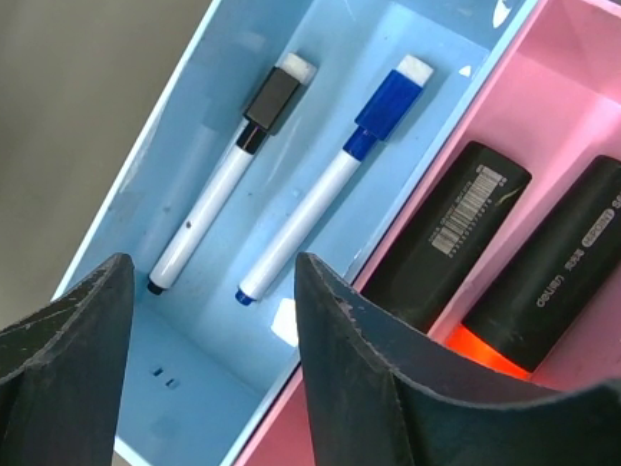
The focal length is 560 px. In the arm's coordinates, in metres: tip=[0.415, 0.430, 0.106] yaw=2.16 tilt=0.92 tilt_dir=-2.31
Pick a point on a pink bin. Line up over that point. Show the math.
Pink bin: pixel (601, 55)
Going straight down, the gripper lands at: (269, 242)
Gap right in the image ≈ 0.101 m
Gap up in the image ≈ 0.058 m
Image right, in the arm's axes = (cos(yaw), sin(yaw)) = (cos(2.16), sin(2.16)) = (-0.556, 0.831)
Image up, in the arm's axes = (-sin(yaw), cos(yaw)) = (-0.831, -0.556)
Move = gap right · image right + gap up · image up = 0.101 · (-0.556, 0.831) + 0.058 · (-0.831, -0.556) = (-0.104, 0.052) m
Target = tip + move = (0.415, 0.430) + (-0.104, 0.052) = (0.311, 0.482) m
Distance to move = √((-0.104)² + 0.052²) = 0.116 m
Already lined up (within 0.02 m)? 0.116 ≥ 0.02, so no
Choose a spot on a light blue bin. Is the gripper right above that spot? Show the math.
Light blue bin: pixel (207, 55)
Going straight down, the gripper lands at: (269, 242)
Gap right in the image ≈ -0.008 m
Gap up in the image ≈ 0.060 m
Image right, in the arm's axes = (cos(yaw), sin(yaw)) = (cos(2.16), sin(2.16)) = (-0.556, 0.831)
Image up, in the arm's axes = (-sin(yaw), cos(yaw)) = (-0.831, -0.556)
Move = gap right · image right + gap up · image up = -0.008 · (-0.556, 0.831) + 0.060 · (-0.831, -0.556) = (-0.045, -0.040) m
Target = tip + move = (0.415, 0.430) + (-0.045, -0.040) = (0.370, 0.390) m
Distance to move = √((-0.045)² + (-0.040)²) = 0.060 m
Lined up (within 0.02 m)? 0.060 ≥ 0.02, so no
